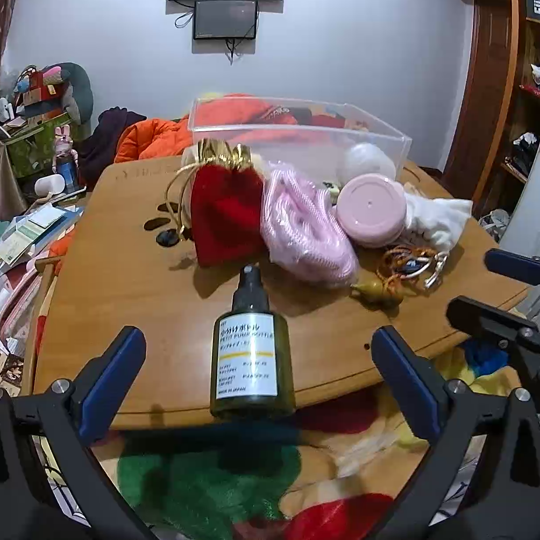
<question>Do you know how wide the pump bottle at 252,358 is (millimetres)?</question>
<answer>38</answer>
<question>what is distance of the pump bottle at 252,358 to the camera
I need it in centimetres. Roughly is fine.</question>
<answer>11</answer>
